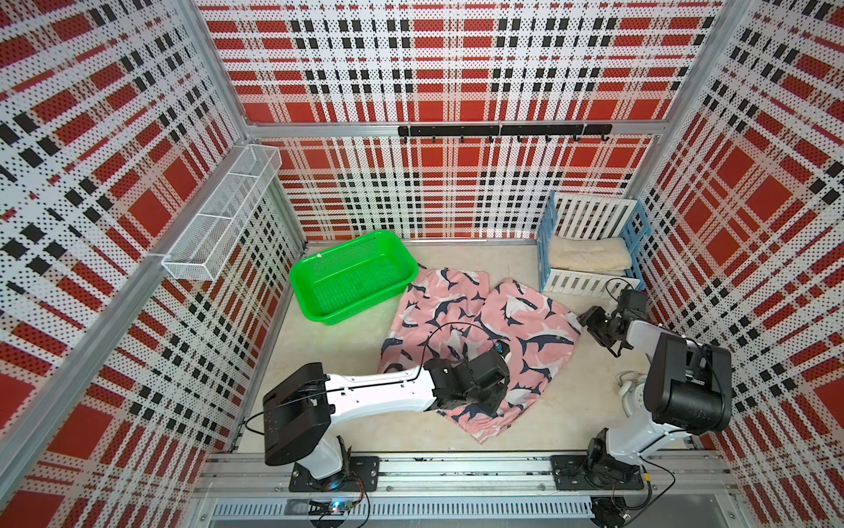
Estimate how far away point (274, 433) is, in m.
0.438
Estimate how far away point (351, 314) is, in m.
1.005
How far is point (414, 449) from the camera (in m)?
0.788
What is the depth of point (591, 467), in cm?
68.5
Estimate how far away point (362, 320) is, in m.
1.023
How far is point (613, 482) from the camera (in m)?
0.684
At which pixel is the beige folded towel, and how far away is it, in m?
(575, 255), 1.100 m
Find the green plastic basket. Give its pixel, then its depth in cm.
(340, 284), 111.0 cm
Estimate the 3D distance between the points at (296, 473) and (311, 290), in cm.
54.4
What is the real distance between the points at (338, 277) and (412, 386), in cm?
70.7
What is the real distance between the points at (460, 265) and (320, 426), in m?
0.818
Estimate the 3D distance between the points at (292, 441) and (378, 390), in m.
0.127
